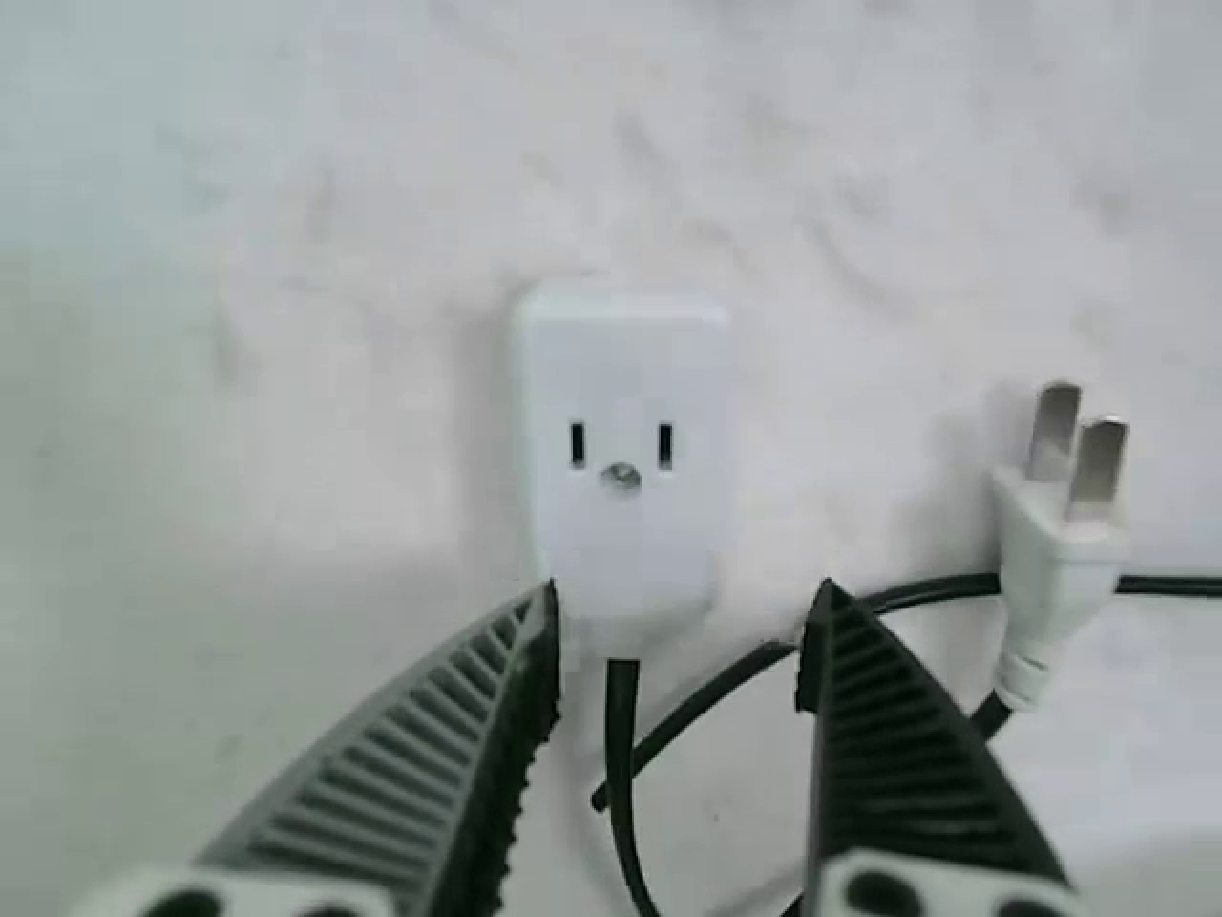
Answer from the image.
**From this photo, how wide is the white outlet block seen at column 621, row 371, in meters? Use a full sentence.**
The white outlet block seen at column 621, row 371 has a width of 0.033 m.

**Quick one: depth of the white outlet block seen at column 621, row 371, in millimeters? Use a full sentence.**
The camera sees the white outlet block seen at column 621, row 371 at a depth of 133 mm.

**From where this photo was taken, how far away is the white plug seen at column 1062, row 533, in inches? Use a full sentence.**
The white plug seen at column 1062, row 533 sits 5.5 in from the camera.

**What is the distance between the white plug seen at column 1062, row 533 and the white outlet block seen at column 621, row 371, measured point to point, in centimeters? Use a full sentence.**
Between the white plug seen at column 1062, row 533 and the white outlet block seen at column 621, row 371, the distance is 7.5 cm.

